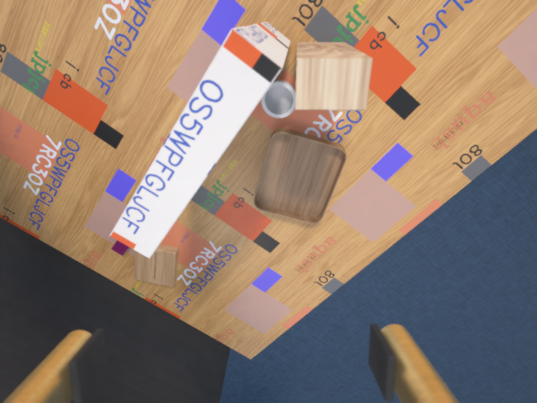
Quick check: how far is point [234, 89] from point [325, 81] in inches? 3.2
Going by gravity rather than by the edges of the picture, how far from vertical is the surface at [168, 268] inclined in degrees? 90
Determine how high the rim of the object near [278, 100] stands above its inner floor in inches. 0.6
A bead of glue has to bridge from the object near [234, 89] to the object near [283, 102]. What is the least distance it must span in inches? 0.2
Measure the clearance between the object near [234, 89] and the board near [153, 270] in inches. 6.7
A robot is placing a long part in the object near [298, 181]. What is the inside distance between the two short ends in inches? 4.2
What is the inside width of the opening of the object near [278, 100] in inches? 1.2
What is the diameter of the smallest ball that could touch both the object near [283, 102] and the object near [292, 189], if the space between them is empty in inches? 0.7
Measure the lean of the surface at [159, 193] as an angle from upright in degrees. 90
